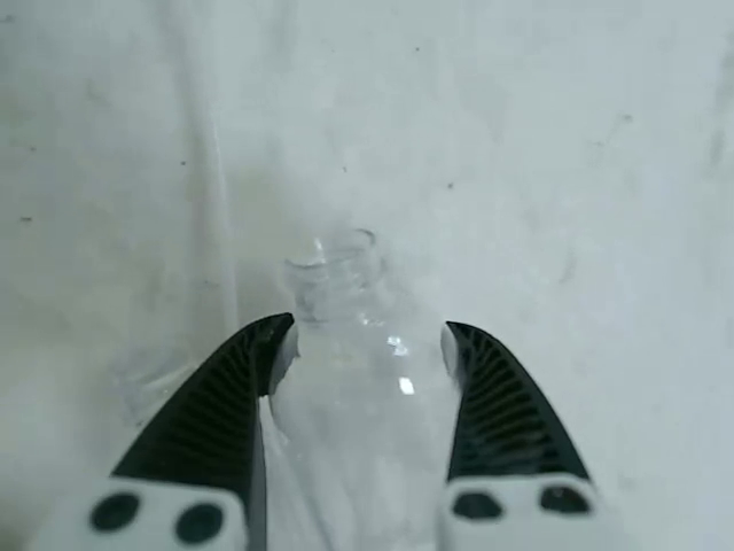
[request] Give me the depth of the surface at [70, 66].
[reply] 0.130 meters
[request] Let me know the depth of the surface at [637, 463].
[reply] 0.183 meters
[request] Give the 3D distance separating the surface at [708, 499] and the surface at [83, 132].
[reply] 0.239 meters
